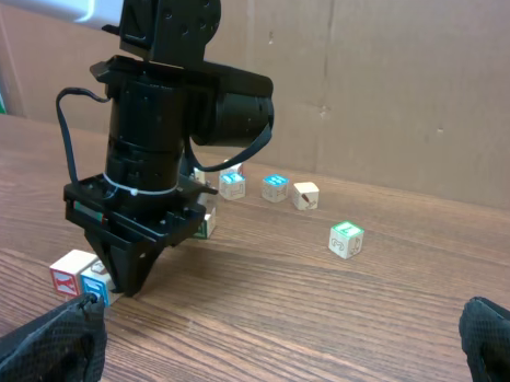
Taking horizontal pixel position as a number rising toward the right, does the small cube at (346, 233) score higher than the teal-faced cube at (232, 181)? Yes
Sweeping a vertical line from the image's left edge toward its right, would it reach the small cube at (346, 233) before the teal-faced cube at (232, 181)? No
